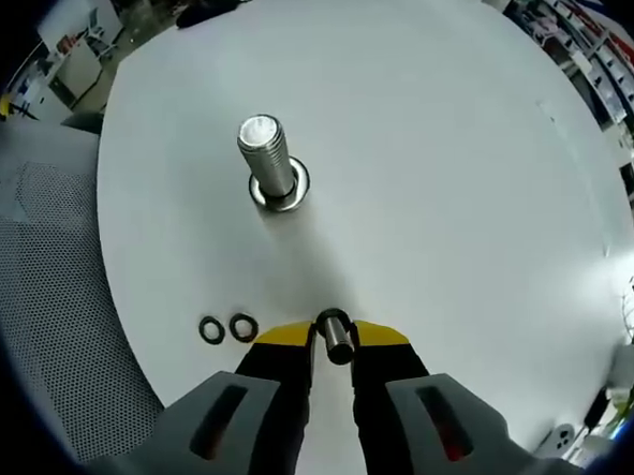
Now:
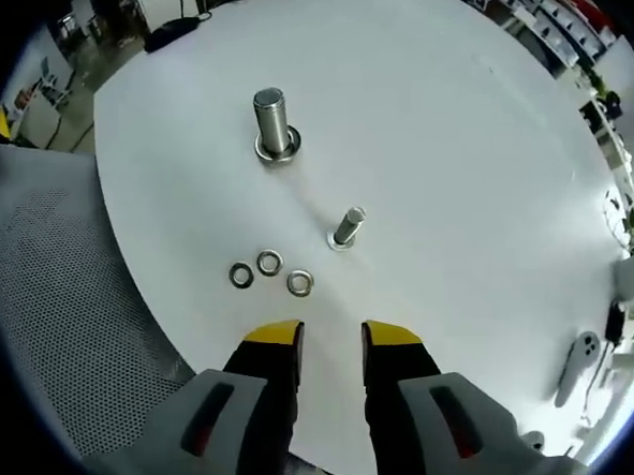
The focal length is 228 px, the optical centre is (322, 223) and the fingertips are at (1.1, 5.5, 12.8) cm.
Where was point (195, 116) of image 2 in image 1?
[203, 120]
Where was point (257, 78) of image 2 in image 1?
[284, 83]
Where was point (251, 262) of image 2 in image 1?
[225, 320]
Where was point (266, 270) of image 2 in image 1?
[240, 335]
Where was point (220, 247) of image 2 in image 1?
[201, 294]
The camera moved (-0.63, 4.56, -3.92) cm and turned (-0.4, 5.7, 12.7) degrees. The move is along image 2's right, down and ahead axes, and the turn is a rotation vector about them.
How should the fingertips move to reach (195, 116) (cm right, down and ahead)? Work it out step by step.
Same point in image 1: (203, 120)
Lens distortion: large, but it has little effect on this depth
Corrected for the turn = (203, 120) rotated by (0.4, -5.7, -12.7) degrees = (150, 145)
Shift in x = 150 − 195 = -45 px
Pixels from centre = 150 − 322 = -172 px
Depth = (focal length × move right − pixels from centre × move ahead) / shift = (228 × (-0.63) − (-172) × (-3.92)) / (-45) = (-143.64 − 674.24) / (-45) = -817.88 / (-45) = 18.2 cm
Right of the camera ≈ -12.6 cm
Down from the camera ≈ -10.6 cm
From the fingertips = (right, down, depth) − fingertips = (-12.6, -10.6, 18.2) − (1.1, 5.5, 12.8) = (-13.7, -16.1, 5.4) cm
Would the fingertips close on that exact spot? no
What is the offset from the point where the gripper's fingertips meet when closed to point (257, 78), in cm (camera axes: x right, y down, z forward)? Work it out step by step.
Same point in image 1: (284, 83)
Lens distortion: too large to triangulate
Depth by eye ≈ 20.5 cm
Right of the camera ≈ -7.1 cm
Down from the camera ≈ -15.8 cm
From the fingertips = (right, down, depth) − fingertips = (-7.1, -15.8, 20.5) − (1.1, 5.5, 12.8) = (-8.2, -21.3, 7.7) cm
Would the fingertips close on that exact spot? no
